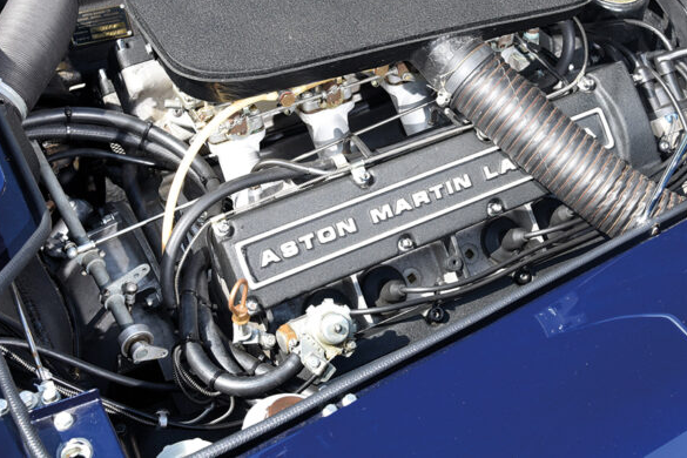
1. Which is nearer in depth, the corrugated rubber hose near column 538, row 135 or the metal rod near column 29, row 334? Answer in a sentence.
That would be the metal rod.
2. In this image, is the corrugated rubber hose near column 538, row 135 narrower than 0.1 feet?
nope
